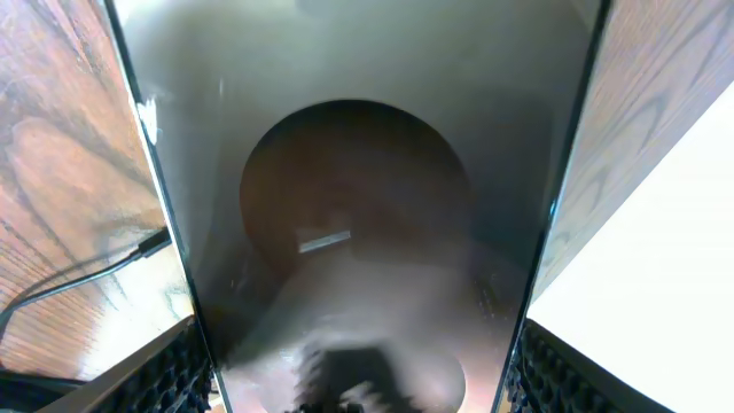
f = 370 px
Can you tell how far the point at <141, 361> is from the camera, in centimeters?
7.0 centimeters
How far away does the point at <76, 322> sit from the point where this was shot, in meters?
0.313 meters
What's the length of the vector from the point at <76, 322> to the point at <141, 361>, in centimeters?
32.6 centimeters
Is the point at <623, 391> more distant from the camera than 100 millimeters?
No
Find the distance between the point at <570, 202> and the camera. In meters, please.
0.472 meters
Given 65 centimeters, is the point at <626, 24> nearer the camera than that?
Yes
